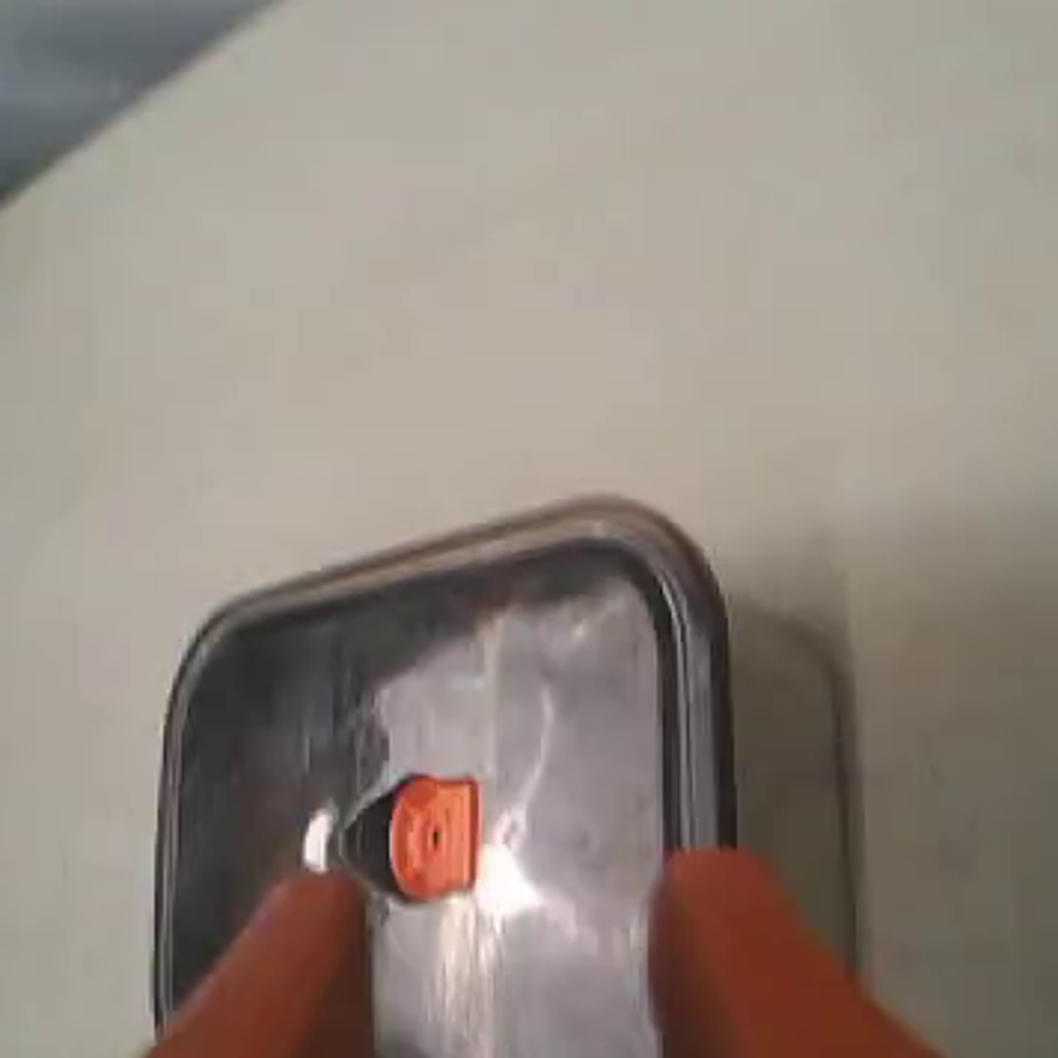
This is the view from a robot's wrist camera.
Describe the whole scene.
A clear, shiny food container with rounded corners and an orange-red piece on its top sits on a plain beige surface. Two orange-red gripper fingers reach in from the bottom of the view, over the container. A grey area shows past the edge of the surface in the top left corner.
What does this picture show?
Two orange-red gripper fingers are over a clear-topped container with a small orange-red piece on it, on a beige surface.
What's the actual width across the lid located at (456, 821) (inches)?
1.2 inches
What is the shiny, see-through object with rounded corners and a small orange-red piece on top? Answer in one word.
Container
